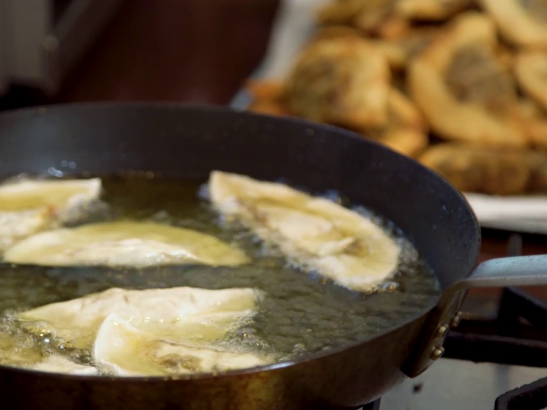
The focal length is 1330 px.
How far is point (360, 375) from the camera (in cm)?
50.7
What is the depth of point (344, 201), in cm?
70.2
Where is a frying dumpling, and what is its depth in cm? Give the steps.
Position in the image: (125, 247)
Endpoints: (9, 249), (248, 257)
Size in pixels = √((248 − 9)² + (257 − 249)²) = 239 px
Physical size ≈ 11.7 cm
Depth = focal length × physical size ÷ size in pixels = 1330 × 11.7 ÷ 239 = 65.1 cm
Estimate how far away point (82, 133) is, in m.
0.724
